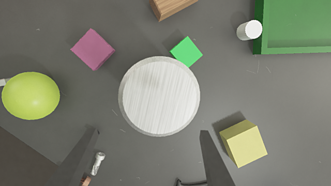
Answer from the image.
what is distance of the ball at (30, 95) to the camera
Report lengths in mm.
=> It's about 209 mm away.
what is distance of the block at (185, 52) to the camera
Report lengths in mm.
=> It's about 250 mm away.
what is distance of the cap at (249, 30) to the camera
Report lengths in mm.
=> It's about 248 mm away.
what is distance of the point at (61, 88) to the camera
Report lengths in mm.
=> It's about 262 mm away.
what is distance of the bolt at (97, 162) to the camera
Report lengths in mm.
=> It's about 275 mm away.
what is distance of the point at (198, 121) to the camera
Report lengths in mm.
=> It's about 289 mm away.
